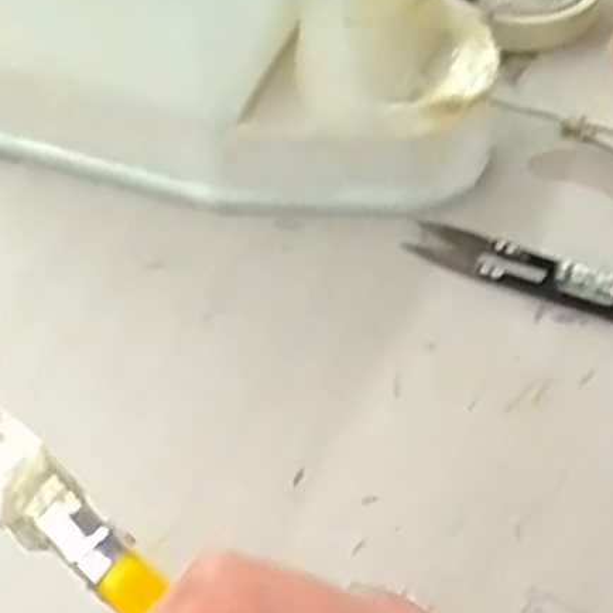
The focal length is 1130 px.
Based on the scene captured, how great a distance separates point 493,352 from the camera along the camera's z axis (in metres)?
0.467

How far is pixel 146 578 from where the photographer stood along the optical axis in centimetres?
22.9

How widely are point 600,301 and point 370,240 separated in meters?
0.101

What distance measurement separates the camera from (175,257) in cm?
50.0

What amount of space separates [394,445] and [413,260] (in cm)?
10.0

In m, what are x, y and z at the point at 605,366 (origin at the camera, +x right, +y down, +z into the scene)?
(0.118, 0.024, 0.466)

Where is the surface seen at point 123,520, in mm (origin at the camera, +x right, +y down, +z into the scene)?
(-71, 83, 431)

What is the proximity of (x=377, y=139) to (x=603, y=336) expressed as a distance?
4.96 inches

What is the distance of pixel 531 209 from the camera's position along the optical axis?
0.522 meters

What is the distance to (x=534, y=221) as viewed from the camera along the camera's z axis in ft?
1.692

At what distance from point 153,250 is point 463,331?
141 millimetres

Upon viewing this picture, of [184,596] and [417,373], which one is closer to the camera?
[184,596]

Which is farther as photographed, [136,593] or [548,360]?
[548,360]

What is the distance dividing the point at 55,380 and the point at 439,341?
0.159m

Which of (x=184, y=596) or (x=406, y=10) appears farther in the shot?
(x=406, y=10)

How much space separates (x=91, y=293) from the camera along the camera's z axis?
1.613ft

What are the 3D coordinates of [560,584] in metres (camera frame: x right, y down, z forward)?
(0.087, 0.096, 0.399)

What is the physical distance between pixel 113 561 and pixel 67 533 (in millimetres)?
12

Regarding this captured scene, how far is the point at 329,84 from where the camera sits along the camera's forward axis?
1.606ft

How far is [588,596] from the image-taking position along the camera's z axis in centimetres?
39.6

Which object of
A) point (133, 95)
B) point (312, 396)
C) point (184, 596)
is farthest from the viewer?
point (133, 95)

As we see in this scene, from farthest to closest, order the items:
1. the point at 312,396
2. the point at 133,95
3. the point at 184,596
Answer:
the point at 133,95, the point at 312,396, the point at 184,596

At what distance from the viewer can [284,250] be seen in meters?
0.501
